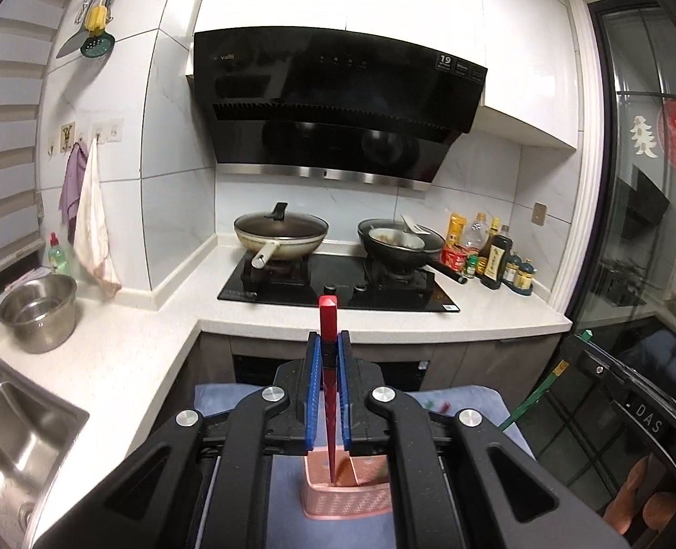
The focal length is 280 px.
Q: What's the spatial distance between the pale L-shaped countertop located at (144, 335) and the black range hood located at (337, 106)? (in cm) Leave out the unit.
A: 81.9
Q: What's the spatial distance between the point at (369, 183) and the point at (380, 442)? (in cm) Leave out the unit.
A: 117.0
Q: What's the spatial distance between the point at (428, 345) and the point at (269, 167)? (in cm) Leave out the unit.
A: 85.8
Q: What's the spatial distance between the point at (141, 320) and the point at (475, 396)? (in cm) Leave out the unit.
A: 86.7
Q: What is the depth value of the black range hood located at (337, 106)? (in cm) Leave out the unit.
A: 72.6
Q: How far back from the lens is the point at (369, 183)? (in cm) Leave out the unit.
A: 114.7
Q: distance camera the pale L-shaped countertop located at (144, 335)
(in cm) Leave out the unit.
A: 55.3
